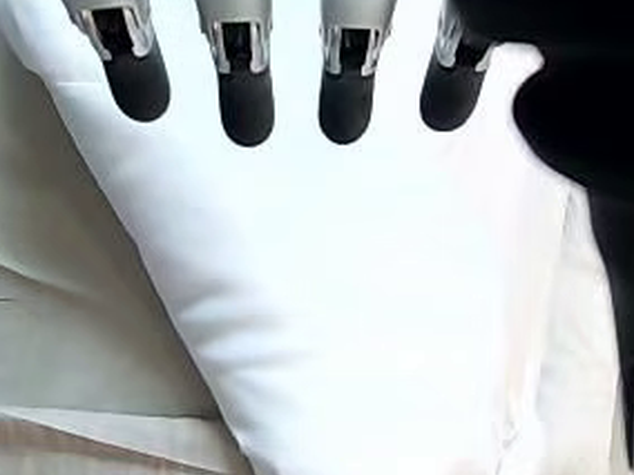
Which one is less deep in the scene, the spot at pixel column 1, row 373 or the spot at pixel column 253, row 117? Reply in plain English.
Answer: That's the spot at pixel column 253, row 117.
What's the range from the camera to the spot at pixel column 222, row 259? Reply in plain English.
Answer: About 31.9 cm.
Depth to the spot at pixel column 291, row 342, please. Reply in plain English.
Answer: The camera is 32.1 cm from the spot at pixel column 291, row 342.
